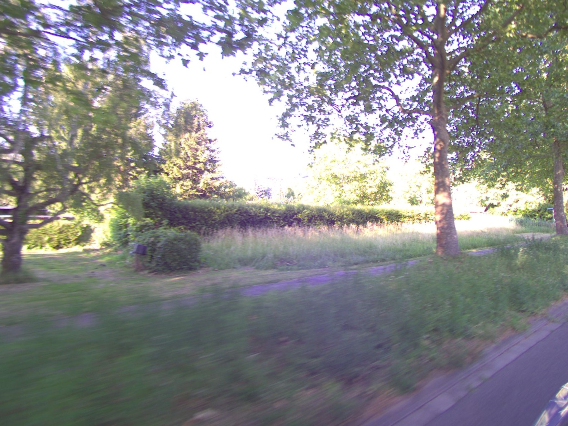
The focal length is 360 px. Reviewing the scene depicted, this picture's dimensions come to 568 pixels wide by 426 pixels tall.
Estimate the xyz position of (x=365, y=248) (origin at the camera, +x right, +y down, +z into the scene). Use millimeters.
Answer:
(4605, 1940, 20033)

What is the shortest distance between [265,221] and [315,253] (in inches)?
311

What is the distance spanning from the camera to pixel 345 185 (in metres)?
34.1

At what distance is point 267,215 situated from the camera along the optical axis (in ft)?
78.5

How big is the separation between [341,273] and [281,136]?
6.49 meters

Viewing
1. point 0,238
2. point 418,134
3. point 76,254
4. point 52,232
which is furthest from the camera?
point 52,232

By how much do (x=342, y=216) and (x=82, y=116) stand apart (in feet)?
72.4

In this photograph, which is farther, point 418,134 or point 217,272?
point 418,134

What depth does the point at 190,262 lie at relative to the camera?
1468cm

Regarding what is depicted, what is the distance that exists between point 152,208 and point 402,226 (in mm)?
18586

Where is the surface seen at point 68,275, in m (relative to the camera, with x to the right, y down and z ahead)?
(-8.14, 2.27, 13.56)

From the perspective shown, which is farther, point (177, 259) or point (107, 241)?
point (107, 241)

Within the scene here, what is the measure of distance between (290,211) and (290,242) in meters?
7.07

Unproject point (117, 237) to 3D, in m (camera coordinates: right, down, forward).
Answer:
(-9.52, 1.32, 20.53)

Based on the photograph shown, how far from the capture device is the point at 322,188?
36661mm

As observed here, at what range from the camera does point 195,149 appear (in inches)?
1550

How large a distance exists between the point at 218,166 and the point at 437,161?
31.0 metres

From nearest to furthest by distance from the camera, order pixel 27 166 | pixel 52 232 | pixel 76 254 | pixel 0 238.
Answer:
pixel 27 166 → pixel 0 238 → pixel 76 254 → pixel 52 232

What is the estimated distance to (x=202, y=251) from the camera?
52.9ft

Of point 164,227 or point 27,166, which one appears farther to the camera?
point 164,227

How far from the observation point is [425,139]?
14724 millimetres

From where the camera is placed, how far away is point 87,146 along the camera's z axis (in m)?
9.83

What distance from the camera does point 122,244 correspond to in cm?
2081
